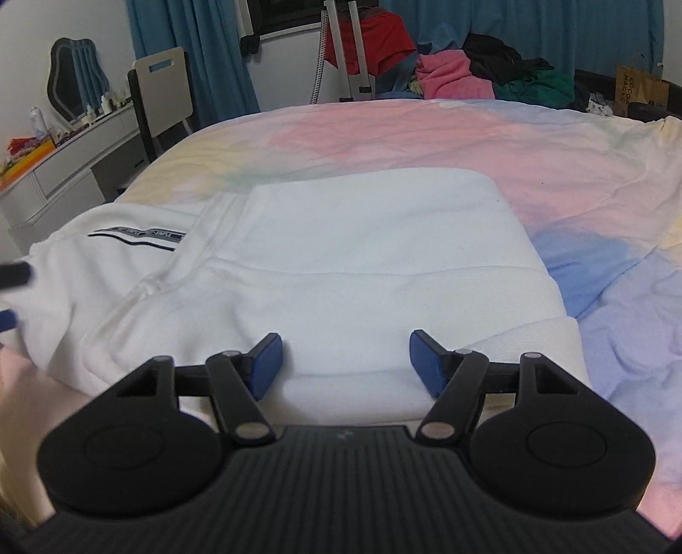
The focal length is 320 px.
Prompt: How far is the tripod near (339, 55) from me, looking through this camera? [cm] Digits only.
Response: 96.9

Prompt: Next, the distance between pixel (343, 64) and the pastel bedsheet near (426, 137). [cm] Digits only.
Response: 82.8

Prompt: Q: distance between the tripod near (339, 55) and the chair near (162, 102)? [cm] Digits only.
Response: 80.1

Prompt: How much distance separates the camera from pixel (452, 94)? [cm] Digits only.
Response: 107.0

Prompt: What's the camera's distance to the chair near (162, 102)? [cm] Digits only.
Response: 108.9

